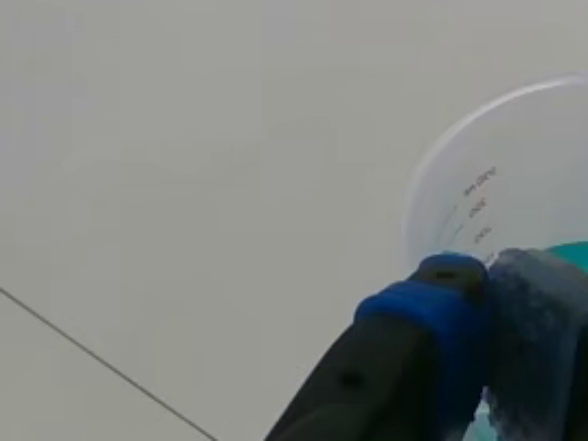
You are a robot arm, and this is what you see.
### Okay, the spot at pixel [562, 207] versus the spot at pixel [36, 279]: which one's closer to the camera?
The spot at pixel [562, 207].

### What's the camera's distance to the spot at pixel [297, 422], in centimeters?
9 cm.

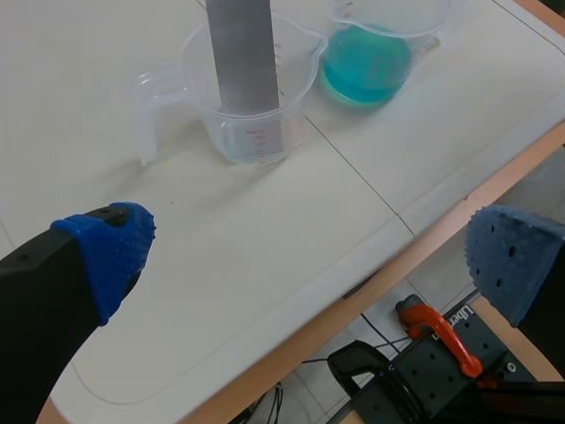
### Okay, the plate at [241, 29] versus the spot at pixel [166, 142]: which one's closer to the camera?
The plate at [241, 29].

### What's the camera's distance to the spot at pixel [34, 298], in centimeters?
7 cm.

